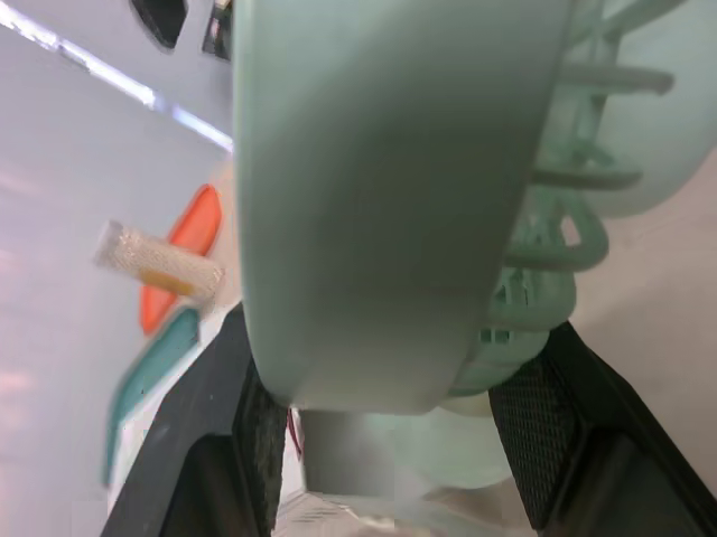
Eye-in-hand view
**Question:** Estimate how far from the lens pixel <465, 93> is. Answer in a sentence.
**Answer:** Pixel <465, 93> appears at a camera distance of 5.1 centimetres.

**Question:** What's the depth to pixel <438, 316>? Answer in a sentence.
**Answer:** Measured from the camera, pixel <438, 316> is 5.7 centimetres away.

**Question:** How far does the camera sit from pixel <357, 369>? Answer in a sentence.
**Answer:** Looking through the camera, pixel <357, 369> is about 6.3 centimetres away.

**Question:** How far is it from pixel <328, 363> over to pixel <315, 138>? Answer in a sentence.
**Answer:** The segment joining pixel <328, 363> and pixel <315, 138> has a length of 3.0 centimetres.

**Question:** What's the camera's distance to pixel <557, 384>? Answer in a sentence.
**Answer:** Relative to the camera, pixel <557, 384> sits at a depth of 6.3 centimetres.

**Question:** Based on this photo, what's the distance between pixel <357, 369> and pixel <438, 316>? Answer in a sentence.
**Answer:** The real-world distance between pixel <357, 369> and pixel <438, 316> is approximately 1.5 centimetres.

